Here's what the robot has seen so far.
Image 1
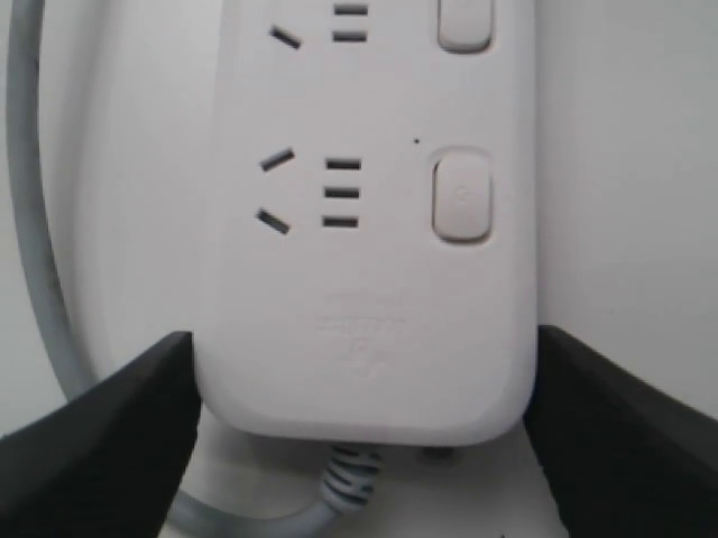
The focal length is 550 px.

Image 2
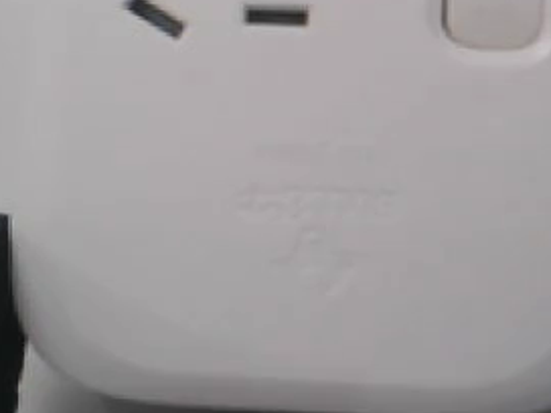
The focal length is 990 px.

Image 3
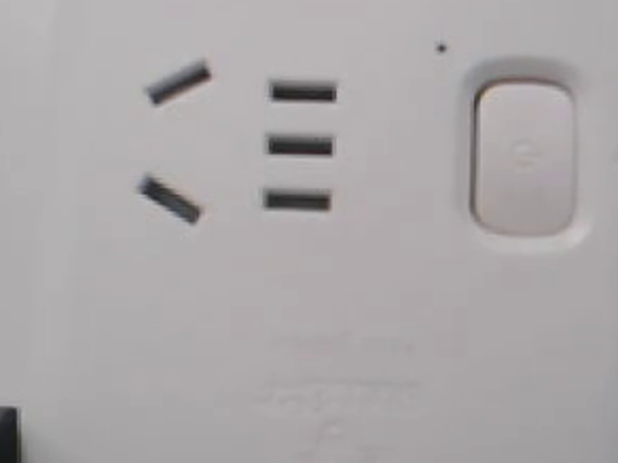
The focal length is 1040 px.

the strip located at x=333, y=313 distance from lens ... 11.0 cm
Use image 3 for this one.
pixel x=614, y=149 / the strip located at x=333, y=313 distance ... 3.5 cm
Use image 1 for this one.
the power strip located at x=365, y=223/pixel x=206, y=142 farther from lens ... pixel x=206, y=142
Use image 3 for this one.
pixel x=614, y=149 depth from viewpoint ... 11.3 cm
